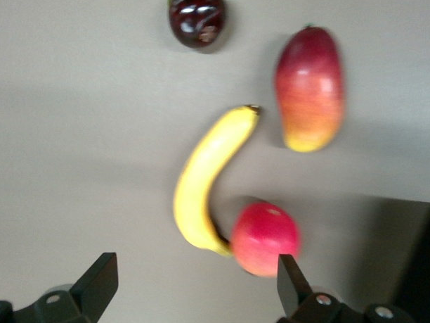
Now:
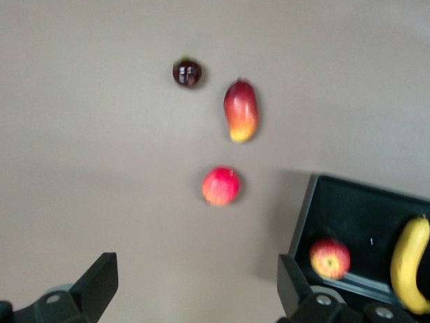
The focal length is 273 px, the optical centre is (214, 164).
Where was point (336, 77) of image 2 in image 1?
out of view
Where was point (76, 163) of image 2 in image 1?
[8, 185]
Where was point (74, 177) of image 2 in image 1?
[9, 208]
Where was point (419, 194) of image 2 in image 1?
out of view
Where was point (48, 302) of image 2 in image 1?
on the gripper
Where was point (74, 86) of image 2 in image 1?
out of view
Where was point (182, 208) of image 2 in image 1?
[194, 261]
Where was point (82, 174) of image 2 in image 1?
[21, 203]
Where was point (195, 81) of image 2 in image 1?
[216, 34]
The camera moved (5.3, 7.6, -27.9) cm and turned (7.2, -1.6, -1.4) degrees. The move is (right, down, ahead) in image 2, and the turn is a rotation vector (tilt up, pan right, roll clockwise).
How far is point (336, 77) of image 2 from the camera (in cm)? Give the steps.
In image 1: out of view, so can't triangulate
Estimated depth ≈ 54.5 cm
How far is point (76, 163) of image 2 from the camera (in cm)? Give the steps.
In image 1: (8, 185)
Lens distortion: small
Corrected for the turn = (8, 185) rotated by (-7.2, 1.6, 1.4) degrees = (16, 214)
Disparity in x = 16 − 76 = -60 px
Pixels from centre = 16 − 214 = -198 px
Depth = (focal length × move right − pixels from centre × move ahead) ÷ disparity = (273 × 5.3 − (-198) × (-27.9)) ÷ (-60) = (1446.9 − 5524.2) ÷ (-60) = -4077.3 ÷ (-60) = 68.0 cm
